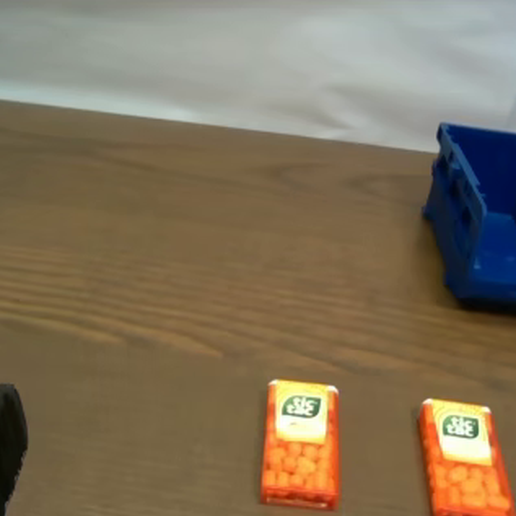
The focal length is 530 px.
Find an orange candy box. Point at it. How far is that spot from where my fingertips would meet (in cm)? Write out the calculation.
Where the fingertips would meet: pixel (269, 423), depth ≈ 9.6 cm
Orange candy box: pixel (300, 461), depth ≈ 25.5 cm
Ahead = object depth − fingertip depth = 25.5 − 9.6 = 15.9 cm
Right of the fingertips ≈ 1.5 cm
Down from the fingertips ≈ 7.8 cm
Total distance = √(ahead² + right² + down²) = √(15.9² + 1.5² + 7.8²) = 17.8 cm
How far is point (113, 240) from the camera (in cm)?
41.5
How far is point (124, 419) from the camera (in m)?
0.28
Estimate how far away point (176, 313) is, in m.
0.35
